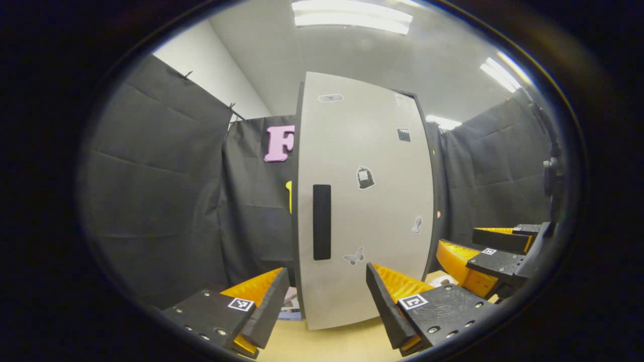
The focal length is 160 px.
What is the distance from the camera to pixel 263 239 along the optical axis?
3.302ft

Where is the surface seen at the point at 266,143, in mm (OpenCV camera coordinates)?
(-443, -367, 1213)

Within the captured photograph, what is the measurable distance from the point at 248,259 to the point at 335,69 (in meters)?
2.850

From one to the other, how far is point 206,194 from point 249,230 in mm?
430

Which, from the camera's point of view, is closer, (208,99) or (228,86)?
(208,99)

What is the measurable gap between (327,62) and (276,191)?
7.224ft

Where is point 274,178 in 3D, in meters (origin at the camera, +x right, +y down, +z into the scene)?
(-0.340, -0.043, 1.138)

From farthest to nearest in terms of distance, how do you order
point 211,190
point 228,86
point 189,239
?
point 228,86, point 211,190, point 189,239

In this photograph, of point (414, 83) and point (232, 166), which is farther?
point (414, 83)

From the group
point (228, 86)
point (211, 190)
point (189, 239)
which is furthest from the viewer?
point (228, 86)

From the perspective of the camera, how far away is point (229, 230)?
101.3 centimetres

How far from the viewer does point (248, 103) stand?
6.971ft

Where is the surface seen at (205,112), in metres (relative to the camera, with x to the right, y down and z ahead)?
(-0.887, -0.617, 0.875)

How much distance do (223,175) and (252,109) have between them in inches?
72.19

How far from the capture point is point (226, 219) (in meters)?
1.029

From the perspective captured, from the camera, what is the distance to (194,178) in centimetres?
82.8

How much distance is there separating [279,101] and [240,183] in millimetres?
2433

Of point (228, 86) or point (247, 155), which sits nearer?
point (247, 155)

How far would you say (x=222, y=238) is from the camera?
3.253 ft

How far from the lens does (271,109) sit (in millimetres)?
2926

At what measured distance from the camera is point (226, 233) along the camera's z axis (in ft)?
3.296

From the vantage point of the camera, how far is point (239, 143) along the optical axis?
1.204 meters

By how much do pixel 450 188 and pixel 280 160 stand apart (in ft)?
4.235
